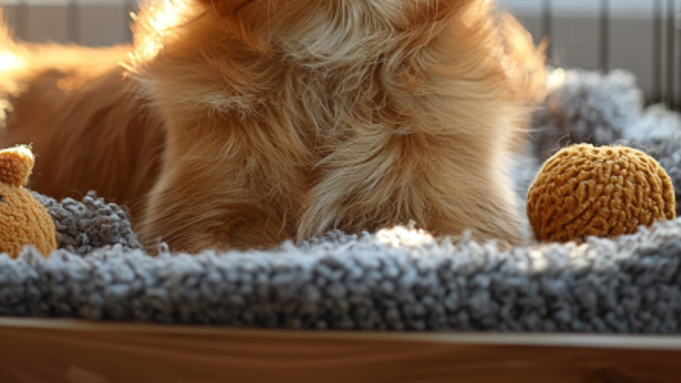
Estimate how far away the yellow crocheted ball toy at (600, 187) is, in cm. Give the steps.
Edge pixels: (527, 197), (672, 182)
Real span ≈ 7.2 cm
Apparent span = √((672 - 527)² + (197 - 182)²) = 146 px
Focal length ≈ 2000 px
Distance from the camera = focal length · real span / apparent span = 2000 · 7.2 / 146 = 98.6 cm
